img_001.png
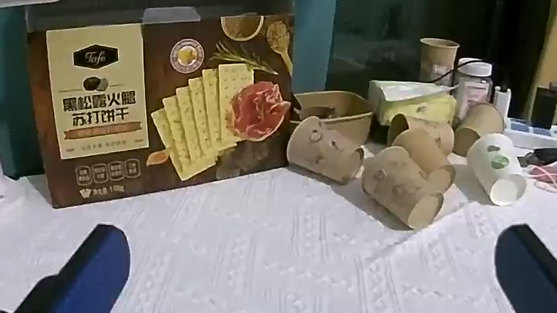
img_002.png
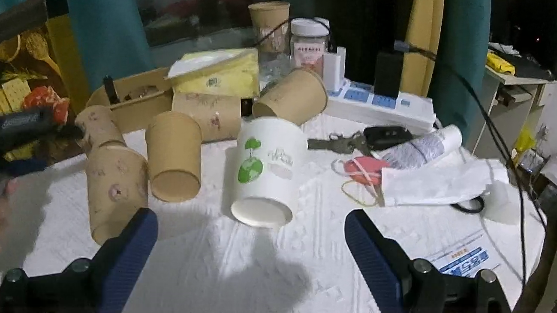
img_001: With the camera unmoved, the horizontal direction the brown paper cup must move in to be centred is left.
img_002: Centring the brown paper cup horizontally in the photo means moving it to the right.
